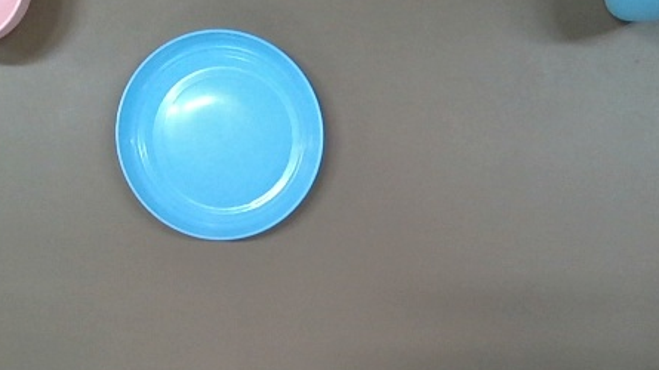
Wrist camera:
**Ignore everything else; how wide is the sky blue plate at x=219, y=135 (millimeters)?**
Looks like 202 millimeters.

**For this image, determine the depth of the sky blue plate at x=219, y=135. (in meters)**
0.566 meters, roughly.

